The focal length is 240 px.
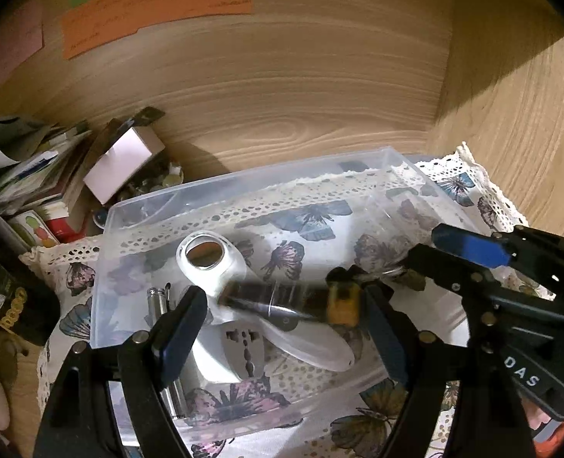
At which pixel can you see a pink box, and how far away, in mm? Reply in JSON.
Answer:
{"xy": [121, 162], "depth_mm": 166}

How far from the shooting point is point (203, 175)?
0.283 meters

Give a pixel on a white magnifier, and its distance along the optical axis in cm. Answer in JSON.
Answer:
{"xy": [211, 259], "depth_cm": 16.1}

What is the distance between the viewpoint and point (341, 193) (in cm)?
26.3

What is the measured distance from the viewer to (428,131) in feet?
1.122

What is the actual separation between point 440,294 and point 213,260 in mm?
197

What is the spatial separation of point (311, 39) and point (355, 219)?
0.210 meters

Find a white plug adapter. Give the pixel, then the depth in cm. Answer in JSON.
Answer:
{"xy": [245, 343], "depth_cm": 12.5}

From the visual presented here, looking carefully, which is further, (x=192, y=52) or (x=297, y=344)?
(x=192, y=52)

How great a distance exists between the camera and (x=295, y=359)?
0.145 m

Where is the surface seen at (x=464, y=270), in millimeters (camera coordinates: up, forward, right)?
(-21, 92, 91)

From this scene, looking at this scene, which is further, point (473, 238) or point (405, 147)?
point (405, 147)

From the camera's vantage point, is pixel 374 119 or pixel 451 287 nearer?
pixel 451 287

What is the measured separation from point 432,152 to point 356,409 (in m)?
0.417

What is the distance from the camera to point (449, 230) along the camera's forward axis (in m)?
0.111

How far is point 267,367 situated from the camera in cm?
14.1

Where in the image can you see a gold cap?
[344,304]

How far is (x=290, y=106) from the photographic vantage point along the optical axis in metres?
0.258

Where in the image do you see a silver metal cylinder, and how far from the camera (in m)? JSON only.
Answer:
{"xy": [157, 300], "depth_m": 0.163}

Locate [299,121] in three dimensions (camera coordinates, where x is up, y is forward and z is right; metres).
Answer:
(0.135, 0.276, 0.022)

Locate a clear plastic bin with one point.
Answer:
(138, 209)

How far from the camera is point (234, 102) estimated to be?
9.20 inches
